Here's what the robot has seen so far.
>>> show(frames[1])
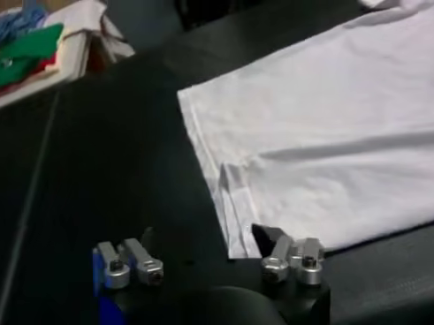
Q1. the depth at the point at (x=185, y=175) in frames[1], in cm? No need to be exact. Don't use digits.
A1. Thirty-five centimetres

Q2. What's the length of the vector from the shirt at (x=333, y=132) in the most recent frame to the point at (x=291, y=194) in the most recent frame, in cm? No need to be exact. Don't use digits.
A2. Nine centimetres

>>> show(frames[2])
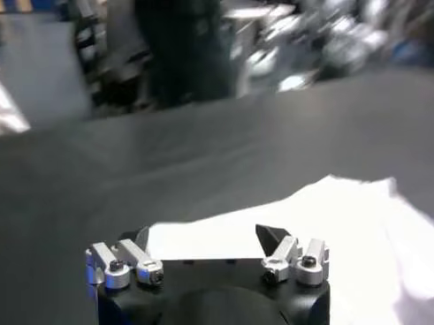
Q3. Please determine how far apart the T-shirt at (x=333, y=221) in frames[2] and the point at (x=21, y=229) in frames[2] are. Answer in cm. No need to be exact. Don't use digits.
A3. Thirty-four centimetres

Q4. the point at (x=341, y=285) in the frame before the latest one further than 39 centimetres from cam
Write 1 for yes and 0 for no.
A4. 0

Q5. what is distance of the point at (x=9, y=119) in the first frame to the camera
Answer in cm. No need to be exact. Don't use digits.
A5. Fifty-three centimetres

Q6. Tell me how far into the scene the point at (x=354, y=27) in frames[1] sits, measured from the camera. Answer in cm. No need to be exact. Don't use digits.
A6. Forty-five centimetres

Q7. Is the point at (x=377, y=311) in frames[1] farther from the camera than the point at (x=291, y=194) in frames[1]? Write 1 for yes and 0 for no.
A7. 0

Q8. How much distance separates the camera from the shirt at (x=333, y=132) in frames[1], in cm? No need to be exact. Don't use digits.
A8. Thirty-four centimetres

